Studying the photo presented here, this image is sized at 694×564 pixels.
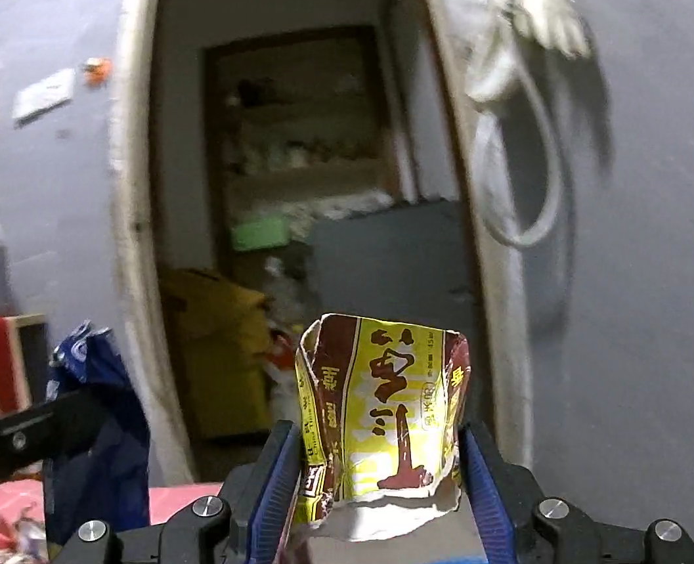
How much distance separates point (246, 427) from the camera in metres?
1.643

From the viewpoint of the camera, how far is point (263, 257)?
1.863m

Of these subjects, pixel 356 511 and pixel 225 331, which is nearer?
pixel 356 511

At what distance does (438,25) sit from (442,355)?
0.914 meters

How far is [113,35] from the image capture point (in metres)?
0.685

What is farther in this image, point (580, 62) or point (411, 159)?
point (411, 159)

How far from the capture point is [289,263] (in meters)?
1.688

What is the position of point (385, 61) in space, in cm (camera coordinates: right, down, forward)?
(18.1, -117.3, 190.3)

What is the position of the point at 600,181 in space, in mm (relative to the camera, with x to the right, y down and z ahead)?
(414, -179, 561)

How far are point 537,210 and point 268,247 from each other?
1338 mm

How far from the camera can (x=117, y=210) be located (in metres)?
0.697

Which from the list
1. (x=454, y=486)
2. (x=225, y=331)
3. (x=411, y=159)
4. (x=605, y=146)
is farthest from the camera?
(x=411, y=159)

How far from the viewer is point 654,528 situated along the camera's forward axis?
0.054 m

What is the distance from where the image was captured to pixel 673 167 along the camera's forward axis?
39.0 cm

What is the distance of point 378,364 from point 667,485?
63.2 centimetres

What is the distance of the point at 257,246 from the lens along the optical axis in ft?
6.029

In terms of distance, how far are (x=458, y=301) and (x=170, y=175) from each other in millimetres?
1557

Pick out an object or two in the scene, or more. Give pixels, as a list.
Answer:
- blue wrapper (106, 484)
